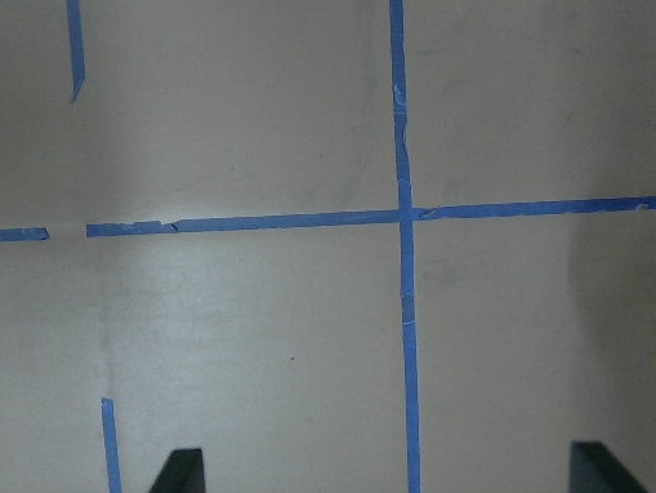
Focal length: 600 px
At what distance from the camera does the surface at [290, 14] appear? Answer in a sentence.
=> Measured from the camera, the surface at [290, 14] is 44.2cm away.
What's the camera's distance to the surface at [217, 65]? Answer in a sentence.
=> From the viewpoint of this photo, the surface at [217, 65] is 45.0cm away.
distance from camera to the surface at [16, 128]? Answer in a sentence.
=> As far as I can tell, the surface at [16, 128] is 46.5cm from the camera.
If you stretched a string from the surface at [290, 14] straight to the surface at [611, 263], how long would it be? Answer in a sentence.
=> As the crow flies, the surface at [290, 14] to the surface at [611, 263] is 30.4cm.
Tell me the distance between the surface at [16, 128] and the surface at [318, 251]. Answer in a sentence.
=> Going straight from the surface at [16, 128] to the surface at [318, 251] covers 25.2cm.
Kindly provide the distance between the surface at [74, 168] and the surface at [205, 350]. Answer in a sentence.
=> A string stretched from the surface at [74, 168] to the surface at [205, 350] would measure 17.4cm.
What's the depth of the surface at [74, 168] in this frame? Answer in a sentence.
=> Seen from the camera, the surface at [74, 168] lies at a depth of 46.6cm.
